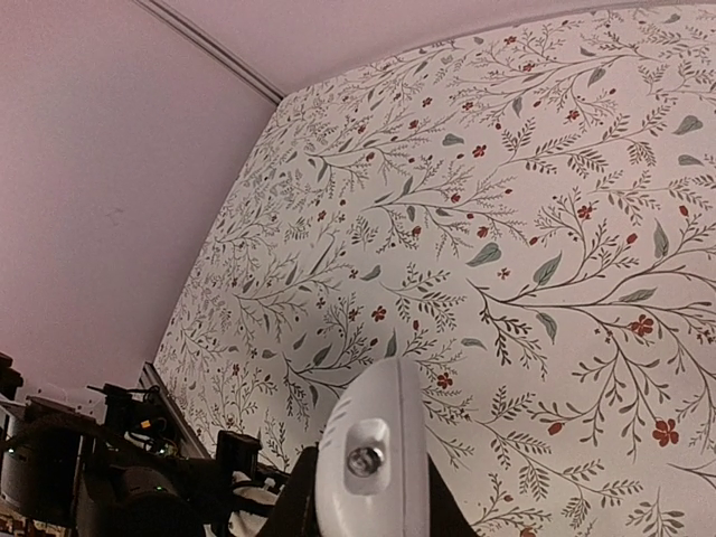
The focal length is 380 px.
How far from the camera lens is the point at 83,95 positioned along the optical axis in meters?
0.60

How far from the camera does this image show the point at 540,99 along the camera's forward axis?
0.35 m

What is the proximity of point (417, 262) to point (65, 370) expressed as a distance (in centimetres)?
79.2

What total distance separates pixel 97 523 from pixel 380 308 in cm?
30.7

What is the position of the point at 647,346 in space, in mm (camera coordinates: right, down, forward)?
(195, 54, 205)

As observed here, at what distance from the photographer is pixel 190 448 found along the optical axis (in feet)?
1.69

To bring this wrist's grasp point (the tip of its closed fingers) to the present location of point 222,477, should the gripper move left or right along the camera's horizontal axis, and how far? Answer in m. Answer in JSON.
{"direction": "left", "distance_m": 0.108}

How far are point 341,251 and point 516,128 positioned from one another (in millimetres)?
245

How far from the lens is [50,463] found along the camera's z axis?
0.17 m

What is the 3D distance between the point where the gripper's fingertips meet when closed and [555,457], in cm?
19.8

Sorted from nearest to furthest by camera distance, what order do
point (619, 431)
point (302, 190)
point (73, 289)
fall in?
1. point (619, 431)
2. point (302, 190)
3. point (73, 289)

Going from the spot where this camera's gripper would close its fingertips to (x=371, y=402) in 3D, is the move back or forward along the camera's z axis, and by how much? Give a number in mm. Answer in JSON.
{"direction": "back", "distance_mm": 32}

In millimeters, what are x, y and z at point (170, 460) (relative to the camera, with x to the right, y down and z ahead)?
(-144, 147, 242)

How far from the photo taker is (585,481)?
195 mm

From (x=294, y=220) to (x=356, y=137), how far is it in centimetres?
15.7

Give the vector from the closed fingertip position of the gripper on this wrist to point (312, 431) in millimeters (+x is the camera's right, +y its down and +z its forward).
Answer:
(-50, 118, 279)

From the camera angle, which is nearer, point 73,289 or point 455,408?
point 455,408

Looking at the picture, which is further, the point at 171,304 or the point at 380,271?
the point at 171,304

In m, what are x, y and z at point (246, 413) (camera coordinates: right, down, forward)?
(-0.146, 0.189, 0.457)

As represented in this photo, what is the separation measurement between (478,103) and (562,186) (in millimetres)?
170

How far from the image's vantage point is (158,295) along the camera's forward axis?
0.79 m

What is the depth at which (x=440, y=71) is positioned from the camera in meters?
0.48

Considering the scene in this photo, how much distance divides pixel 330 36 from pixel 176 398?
732 mm

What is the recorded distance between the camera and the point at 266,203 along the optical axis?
0.66 m

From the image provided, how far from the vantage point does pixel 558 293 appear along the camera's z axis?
26.7cm

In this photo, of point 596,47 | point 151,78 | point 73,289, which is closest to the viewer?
point 596,47

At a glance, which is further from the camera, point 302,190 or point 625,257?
point 302,190
